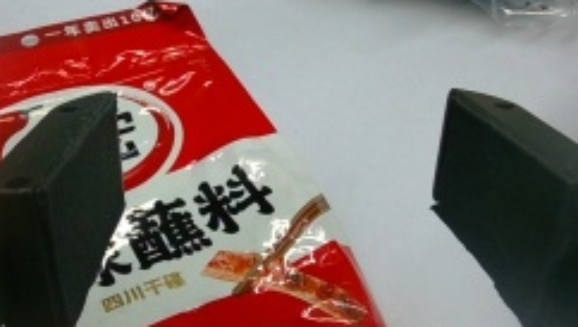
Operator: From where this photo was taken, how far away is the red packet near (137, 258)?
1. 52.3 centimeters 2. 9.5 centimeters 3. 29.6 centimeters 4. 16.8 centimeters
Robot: 4. 16.8 centimeters
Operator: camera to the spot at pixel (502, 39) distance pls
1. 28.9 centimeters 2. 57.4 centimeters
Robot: 1. 28.9 centimeters
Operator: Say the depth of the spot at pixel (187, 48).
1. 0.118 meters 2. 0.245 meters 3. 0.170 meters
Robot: 2. 0.245 meters
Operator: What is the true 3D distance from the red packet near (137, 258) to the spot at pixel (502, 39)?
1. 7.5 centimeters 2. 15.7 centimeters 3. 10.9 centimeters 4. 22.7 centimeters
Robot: 4. 22.7 centimeters
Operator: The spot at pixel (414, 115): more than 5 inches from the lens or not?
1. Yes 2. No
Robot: 1. Yes
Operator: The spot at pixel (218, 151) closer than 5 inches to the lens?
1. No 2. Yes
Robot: 1. No
